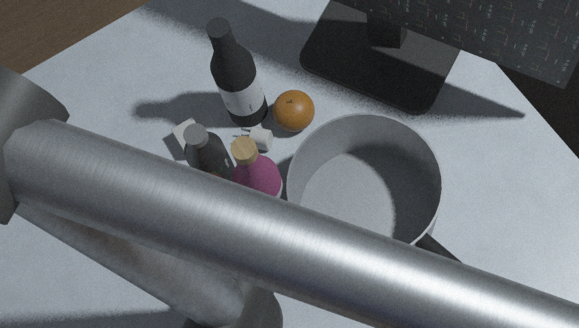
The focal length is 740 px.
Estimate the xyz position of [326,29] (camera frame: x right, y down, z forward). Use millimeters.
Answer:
(57, -210, 1153)

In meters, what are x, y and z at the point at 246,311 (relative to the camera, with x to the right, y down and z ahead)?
(-0.051, 0.178, 0.886)

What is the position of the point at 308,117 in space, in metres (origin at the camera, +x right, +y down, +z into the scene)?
(0.028, -0.068, 1.066)

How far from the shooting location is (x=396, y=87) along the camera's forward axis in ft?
3.614

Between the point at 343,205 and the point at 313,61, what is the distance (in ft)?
0.777

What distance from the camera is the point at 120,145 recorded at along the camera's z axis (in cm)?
54.0

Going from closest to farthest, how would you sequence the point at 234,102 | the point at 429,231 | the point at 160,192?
the point at 160,192, the point at 429,231, the point at 234,102

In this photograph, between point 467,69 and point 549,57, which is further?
point 467,69

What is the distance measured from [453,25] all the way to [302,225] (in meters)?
0.550

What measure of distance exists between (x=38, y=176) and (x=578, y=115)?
3.255ft

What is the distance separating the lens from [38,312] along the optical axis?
1044 millimetres

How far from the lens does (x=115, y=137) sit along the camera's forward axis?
1136mm

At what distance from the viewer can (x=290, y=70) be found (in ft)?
3.754

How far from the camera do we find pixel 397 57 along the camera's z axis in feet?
3.676

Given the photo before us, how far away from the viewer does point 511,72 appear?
1386 mm

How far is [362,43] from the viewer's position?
1.136 m

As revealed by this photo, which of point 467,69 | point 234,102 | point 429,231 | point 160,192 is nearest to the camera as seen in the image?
point 160,192

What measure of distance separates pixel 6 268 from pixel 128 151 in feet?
2.086

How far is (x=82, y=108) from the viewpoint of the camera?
1161mm

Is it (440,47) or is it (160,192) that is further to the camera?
(440,47)

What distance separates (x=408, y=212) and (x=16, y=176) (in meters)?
0.630

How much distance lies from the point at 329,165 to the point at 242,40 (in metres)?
0.259
